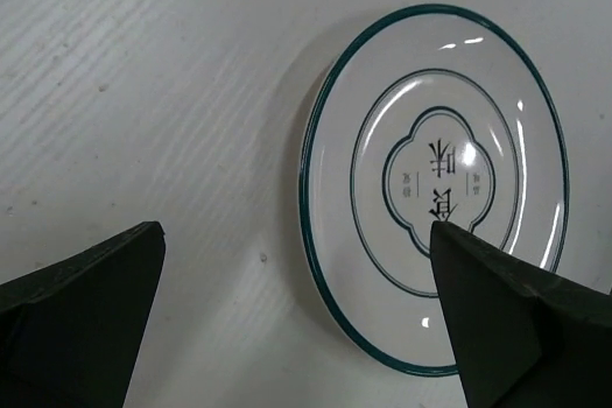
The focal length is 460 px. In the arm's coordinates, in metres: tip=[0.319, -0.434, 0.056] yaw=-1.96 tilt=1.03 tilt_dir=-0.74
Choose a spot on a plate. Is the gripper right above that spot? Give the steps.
Plate: at (433, 125)
Spot straight below the gripper: (252, 226)
Error right in the image ≈ 0.092 m
Error up in the image ≈ 0.046 m
Image right, in the arm's axes = (cos(yaw), sin(yaw)) = (cos(-1.96), sin(-1.96)) = (-0.379, -0.925)
Image up, in the arm's axes = (-sin(yaw), cos(yaw)) = (0.925, -0.379)
Move = error right · image right + error up · image up = 0.092 · (-0.379, -0.925) + 0.046 · (0.925, -0.379) = (0.008, -0.103) m
Goal = tip + move = (0.319, -0.434) + (0.008, -0.103) = (0.327, -0.537) m
Distance to move = √(0.008² + (-0.103)²) = 0.103 m
Lined up (within 0.02 m)? 0.103 ≥ 0.02, so no
